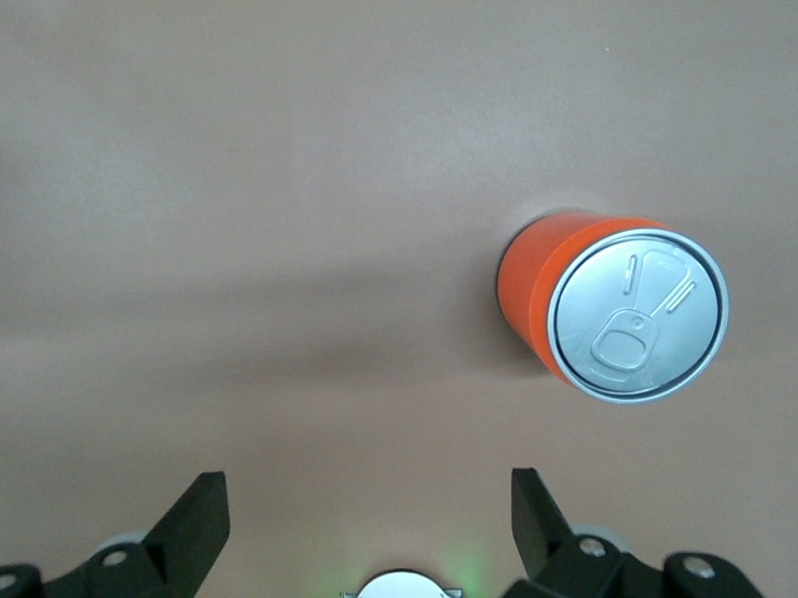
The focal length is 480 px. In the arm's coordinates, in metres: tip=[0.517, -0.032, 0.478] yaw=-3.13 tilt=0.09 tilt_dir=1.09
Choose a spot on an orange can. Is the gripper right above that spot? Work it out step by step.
Orange can: pixel (616, 299)
Going straight down, the gripper lands at: (405, 275)
Offset right in the image ≈ 0.210 m
Offset up in the image ≈ -0.001 m
Image right, in the arm's axes = (cos(yaw), sin(yaw)) = (cos(-3.13), sin(-3.13)) = (-1.000, -0.012)
Image up, in the arm's axes = (-sin(yaw), cos(yaw)) = (0.012, -1.000)
Move = offset right × image right + offset up × image up = 0.210 × (-1.000, -0.012) + (-0.001) × (0.012, -1.000) = (-0.210, -0.002) m
New position = tip + move = (0.517, -0.032) + (-0.210, -0.002) = (0.307, -0.034) m
Distance to move = √((-0.210)² + (-0.002)²) = 0.210 m
Lined up (within 0.02 m)? 0.210 ≥ 0.02, so no
